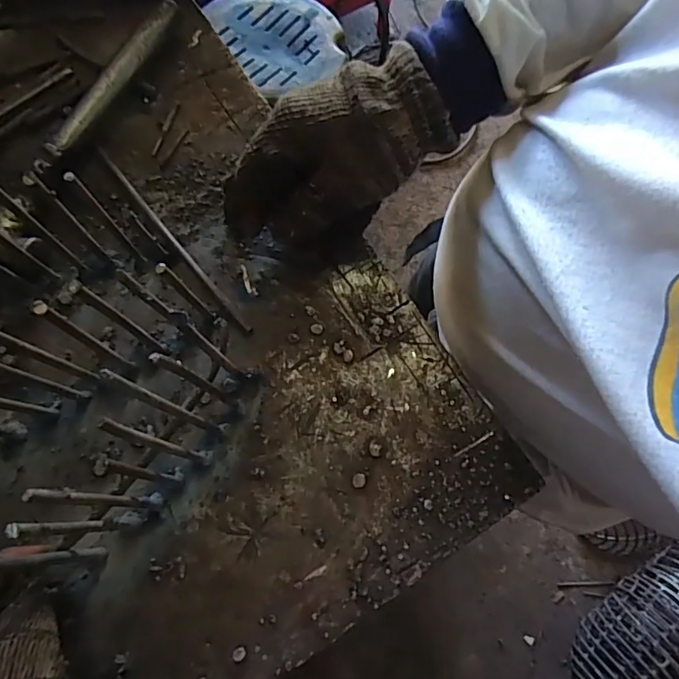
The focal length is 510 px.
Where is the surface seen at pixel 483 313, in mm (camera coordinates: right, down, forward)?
(82, -15, 288)

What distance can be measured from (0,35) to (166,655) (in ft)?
1.542

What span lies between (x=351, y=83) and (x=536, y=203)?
12.9 centimetres

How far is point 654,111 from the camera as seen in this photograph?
0.706 ft

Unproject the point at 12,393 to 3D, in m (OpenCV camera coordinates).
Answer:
(-0.205, 0.034, 0.317)

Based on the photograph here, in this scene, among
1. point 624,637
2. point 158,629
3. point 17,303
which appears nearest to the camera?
point 158,629

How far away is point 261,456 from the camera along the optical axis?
1.018 feet

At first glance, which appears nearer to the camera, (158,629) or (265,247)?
(158,629)

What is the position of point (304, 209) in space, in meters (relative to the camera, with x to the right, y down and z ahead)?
(-0.021, -0.079, 0.306)

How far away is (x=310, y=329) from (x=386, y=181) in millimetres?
106

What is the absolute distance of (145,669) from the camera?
10.70 inches

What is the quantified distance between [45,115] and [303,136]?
227mm

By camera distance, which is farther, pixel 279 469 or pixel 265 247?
pixel 265 247

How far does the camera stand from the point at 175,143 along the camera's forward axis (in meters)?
0.384

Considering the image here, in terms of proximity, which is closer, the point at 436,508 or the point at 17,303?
the point at 436,508

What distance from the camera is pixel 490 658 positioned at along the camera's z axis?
1.103 meters

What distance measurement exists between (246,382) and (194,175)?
16.7cm

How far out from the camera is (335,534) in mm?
295

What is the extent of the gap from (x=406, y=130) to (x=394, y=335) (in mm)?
126

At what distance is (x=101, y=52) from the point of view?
40.3 centimetres

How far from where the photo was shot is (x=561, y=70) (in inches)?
11.99

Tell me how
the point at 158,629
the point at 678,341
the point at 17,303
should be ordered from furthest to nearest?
the point at 17,303 > the point at 158,629 > the point at 678,341

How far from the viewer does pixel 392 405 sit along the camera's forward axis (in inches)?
12.67
